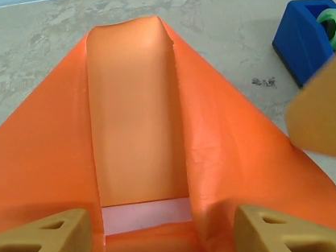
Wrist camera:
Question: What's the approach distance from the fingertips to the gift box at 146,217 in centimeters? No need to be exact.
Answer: Estimated 1 cm.

